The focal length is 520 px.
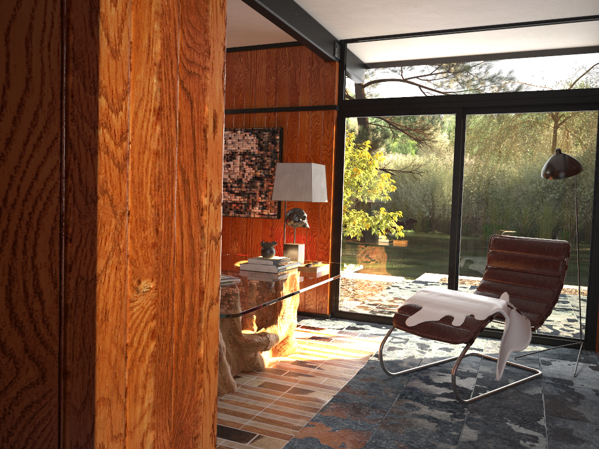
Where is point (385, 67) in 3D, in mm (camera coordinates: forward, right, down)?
(4615, 768, -1397)

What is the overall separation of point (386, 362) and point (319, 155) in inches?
80.7

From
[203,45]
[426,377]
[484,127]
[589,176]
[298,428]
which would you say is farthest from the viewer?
[484,127]

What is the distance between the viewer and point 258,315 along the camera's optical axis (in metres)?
3.49

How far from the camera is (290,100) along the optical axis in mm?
4909

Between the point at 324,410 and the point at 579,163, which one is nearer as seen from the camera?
the point at 324,410

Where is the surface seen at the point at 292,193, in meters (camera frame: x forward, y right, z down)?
(3.68, -0.05, -0.22)

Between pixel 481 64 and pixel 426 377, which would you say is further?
pixel 481 64

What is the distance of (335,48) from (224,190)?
5.61ft

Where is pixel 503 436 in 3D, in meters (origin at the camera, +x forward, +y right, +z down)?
(2.51, 0.98, 1.02)

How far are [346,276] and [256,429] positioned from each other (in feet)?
8.13

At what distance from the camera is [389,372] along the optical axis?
3.39 m

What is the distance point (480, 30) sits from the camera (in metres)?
4.29

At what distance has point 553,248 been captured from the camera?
3.56 m

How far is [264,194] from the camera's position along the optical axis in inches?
196

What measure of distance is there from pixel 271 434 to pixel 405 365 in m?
1.38

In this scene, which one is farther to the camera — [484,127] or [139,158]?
[484,127]

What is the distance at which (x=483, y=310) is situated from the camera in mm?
2977

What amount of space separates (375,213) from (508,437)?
2.49m

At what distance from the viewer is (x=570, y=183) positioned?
4.11 meters

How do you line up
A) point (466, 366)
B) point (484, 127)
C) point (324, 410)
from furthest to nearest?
point (484, 127) > point (466, 366) > point (324, 410)

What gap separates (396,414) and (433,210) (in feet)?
7.22

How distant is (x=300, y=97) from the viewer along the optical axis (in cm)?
486
